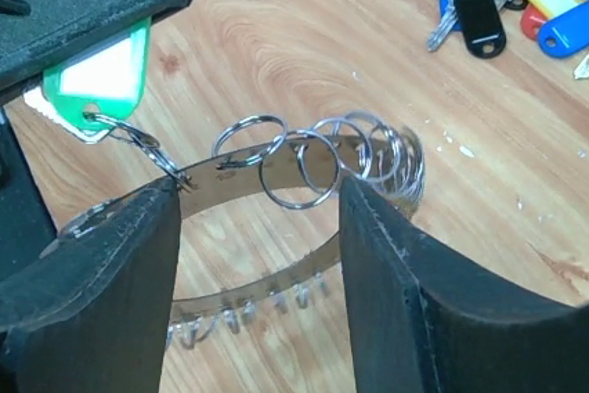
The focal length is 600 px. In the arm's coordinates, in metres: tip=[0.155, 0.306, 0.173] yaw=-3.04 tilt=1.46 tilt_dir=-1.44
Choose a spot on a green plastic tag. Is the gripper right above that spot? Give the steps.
Green plastic tag: at (96, 85)
Going straight down, the gripper lands at: (345, 341)
Error right in the picture: about -0.017 m
Error up in the picture: about 0.010 m
Picture right, in the arm's axes = (cos(yaw), sin(yaw)) = (cos(-3.04), sin(-3.04)) = (-0.995, -0.101)
Picture up, in the arm's axes = (-sin(yaw), cos(yaw)) = (0.101, -0.995)
Move = error right * picture right + error up * picture up = -0.017 * (-0.995, -0.101) + 0.010 * (0.101, -0.995) = (0.018, -0.008) m
New position = tip + move = (0.155, 0.306) + (0.018, -0.008) = (0.173, 0.298) m
Distance to move = sqrt(0.018^2 + (-0.008)^2) = 0.01970 m
Lined up (within 0.02 m)? 0.01970 < 0.02, so yes
